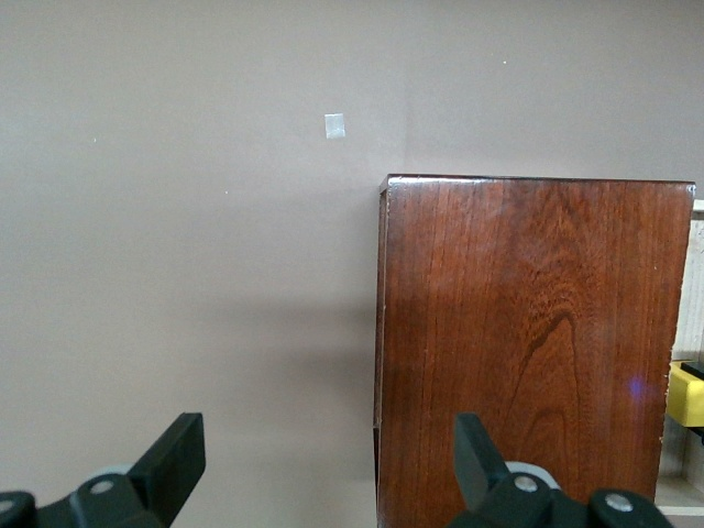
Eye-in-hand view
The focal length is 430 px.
Of the point at (570, 421) and the point at (37, 100), the camera is closer to the point at (570, 421).
The distance between the camera and the point at (556, 329) comes out to 36.9 cm.
Seen from the camera, the point at (683, 108) lies at a depth of 54.1 cm.
The camera is separated from the point at (278, 292) by 58.0 cm.
Looking through the camera, the point at (70, 246) is about 57.4 cm away.
As the crow flies, the point at (70, 246) to the point at (556, 329) is 60.3 cm.
The z-distance from the camera to the point at (435, 139) is 55.0 cm.
